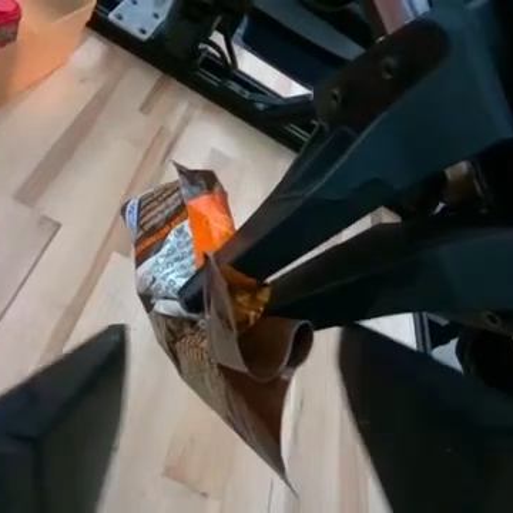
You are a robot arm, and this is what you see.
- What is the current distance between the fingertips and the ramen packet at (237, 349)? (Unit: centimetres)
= 1.2
